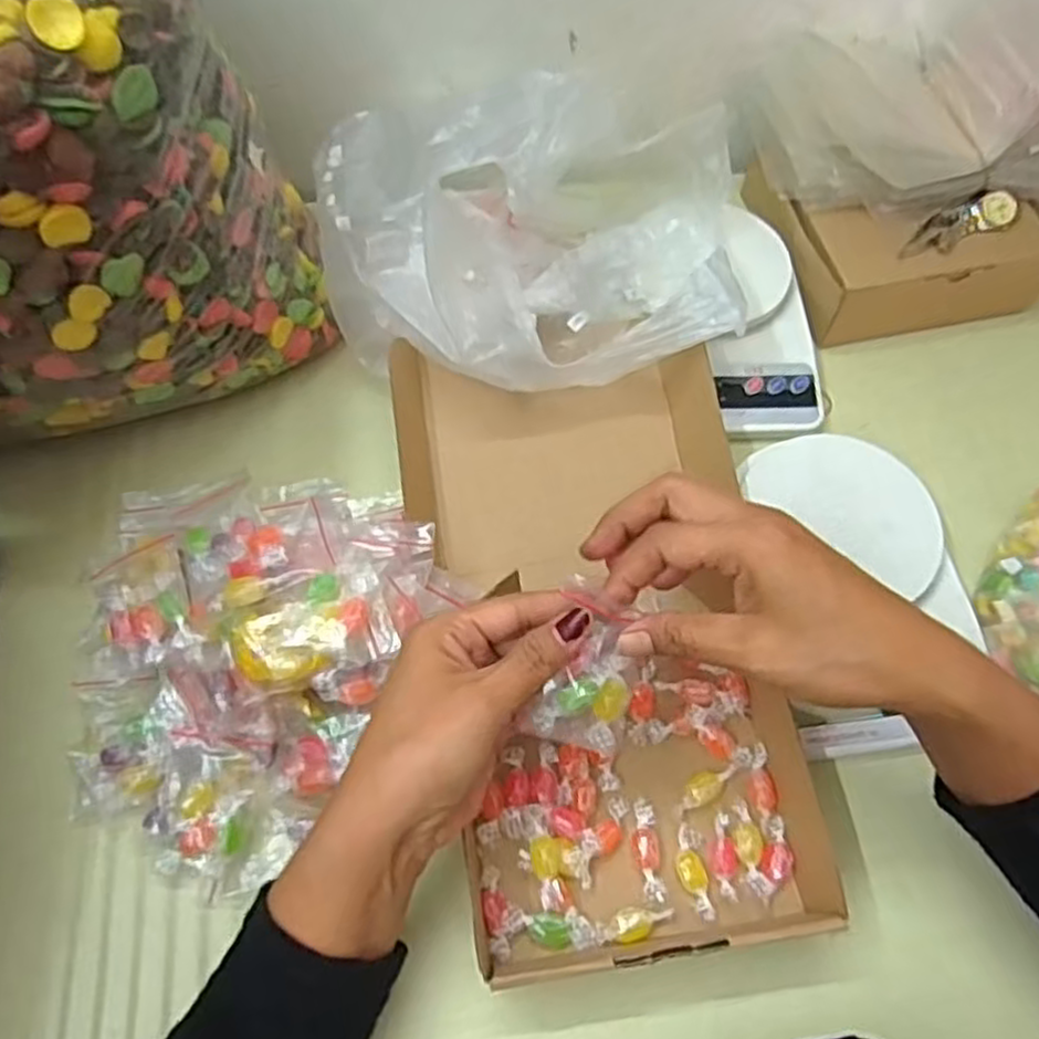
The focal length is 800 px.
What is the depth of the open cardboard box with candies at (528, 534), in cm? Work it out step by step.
Opposite edges: (403, 343), (508, 986)
Actual span ≈ 36.0 cm
Span in pixels = √((508 − 403)² + (986 − 343)²) = 652 px
Distance from the camera = focal length × actual span ÷ span in pixels = 800 × 36.0 ÷ 652 = 44.2 cm
